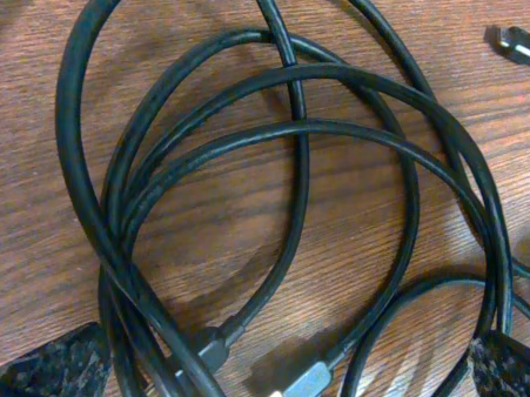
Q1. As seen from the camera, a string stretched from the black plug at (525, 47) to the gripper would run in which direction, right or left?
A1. left

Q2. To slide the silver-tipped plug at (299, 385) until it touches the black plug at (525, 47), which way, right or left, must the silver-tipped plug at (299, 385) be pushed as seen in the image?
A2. right

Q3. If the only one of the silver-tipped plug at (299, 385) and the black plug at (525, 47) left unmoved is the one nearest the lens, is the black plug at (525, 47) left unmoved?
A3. no

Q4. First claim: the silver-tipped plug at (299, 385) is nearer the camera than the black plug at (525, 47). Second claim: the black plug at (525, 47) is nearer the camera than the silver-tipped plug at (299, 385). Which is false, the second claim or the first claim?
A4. the second claim

